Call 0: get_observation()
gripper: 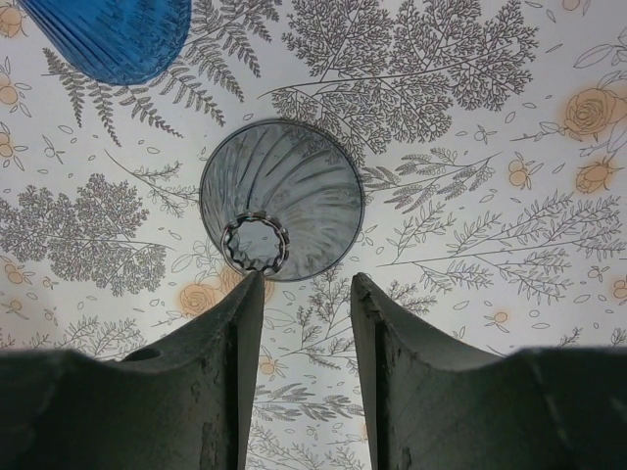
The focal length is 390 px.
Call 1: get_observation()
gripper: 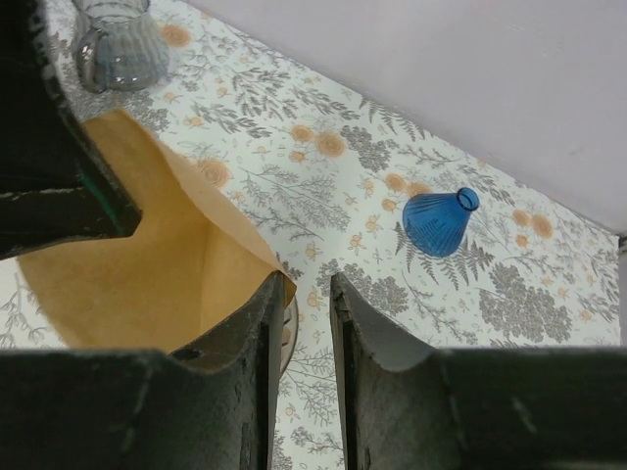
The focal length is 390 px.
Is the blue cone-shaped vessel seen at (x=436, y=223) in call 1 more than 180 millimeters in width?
no
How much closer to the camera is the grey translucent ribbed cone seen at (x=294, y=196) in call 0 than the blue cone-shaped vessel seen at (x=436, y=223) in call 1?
240 millimeters
